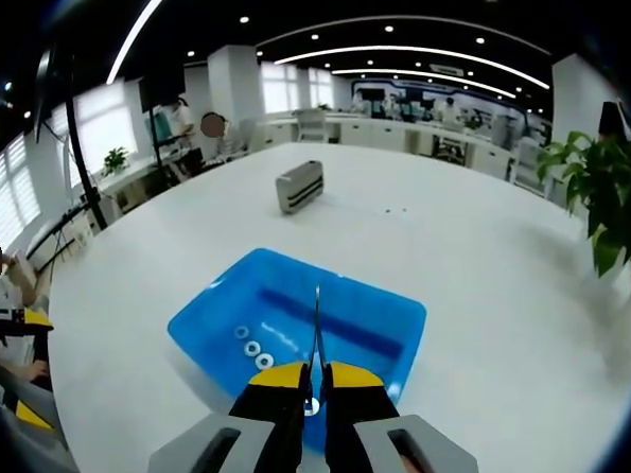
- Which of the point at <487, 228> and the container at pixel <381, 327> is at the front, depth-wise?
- the container at pixel <381, 327>
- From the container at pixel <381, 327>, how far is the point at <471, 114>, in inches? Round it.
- approx. 240 in
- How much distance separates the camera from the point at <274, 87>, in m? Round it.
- approx. 4.63 m
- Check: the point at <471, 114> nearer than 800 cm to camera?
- yep
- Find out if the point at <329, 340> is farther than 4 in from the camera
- yep
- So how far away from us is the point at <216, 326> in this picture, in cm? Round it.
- approx. 18 cm
